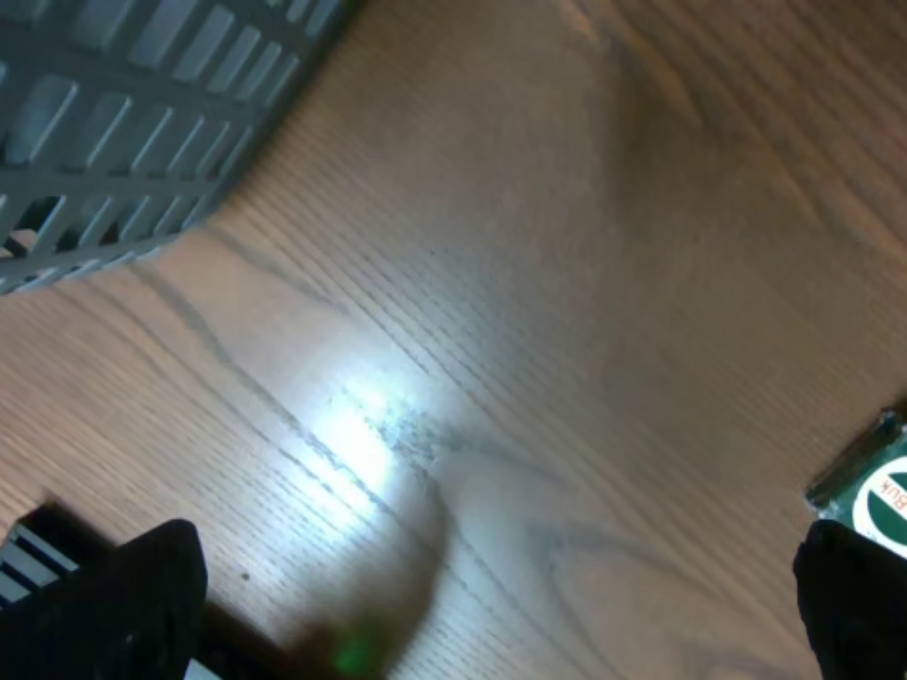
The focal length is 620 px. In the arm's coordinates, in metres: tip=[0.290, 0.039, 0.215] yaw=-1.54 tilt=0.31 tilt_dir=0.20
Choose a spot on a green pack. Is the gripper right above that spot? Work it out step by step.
Green pack: at (898, 490)
Where the gripper would land: (515, 342)
Offset right in the picture ≈ 0.184 m
Offset up in the picture ≈ -0.063 m
Picture right, in the arm's axes = (cos(yaw), sin(yaw)) = (cos(-1.54), sin(-1.54)) = (0.031, -1.000)
Picture up, in the arm's axes = (-sin(yaw), cos(yaw)) = (1.000, 0.031)
Move = offset right × picture right + offset up × picture up = 0.184 × (0.031, -1.000) + (-0.063) × (1.000, 0.031) = (-0.057, -0.186) m
New position = tip + move = (0.290, 0.039) + (-0.057, -0.186) = (0.233, -0.147) m
Length of the move = √((-0.057)² + (-0.186)²) = 0.195 m
Lined up (within 0.02 m)? 0.195 ≥ 0.02, so no
